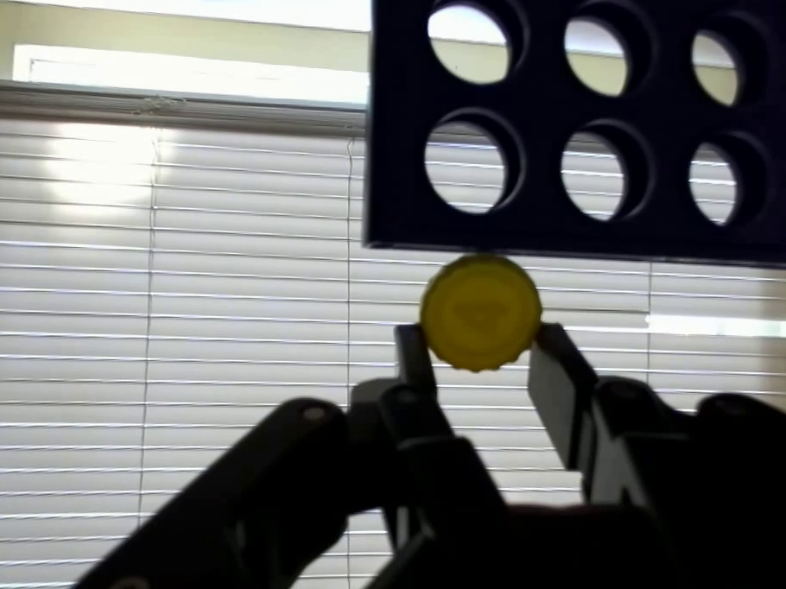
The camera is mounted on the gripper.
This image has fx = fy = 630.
The width of the yellow chip located at (480, 307) is 30mm.
Looking through the camera, the yellow chip located at (480, 307) is about 158mm away.
